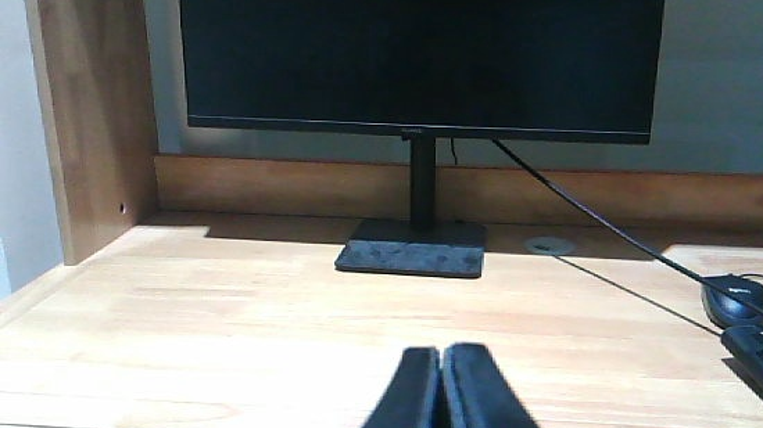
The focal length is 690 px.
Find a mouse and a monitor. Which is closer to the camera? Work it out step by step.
Mouse: at (726, 312), depth ~ 69.1 cm
Monitor: at (421, 28), depth ~ 76.7 cm
Depths: 69.1 < 76.7
Closer: mouse
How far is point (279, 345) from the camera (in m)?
0.631
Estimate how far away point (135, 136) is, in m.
0.927
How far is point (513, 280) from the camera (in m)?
0.789
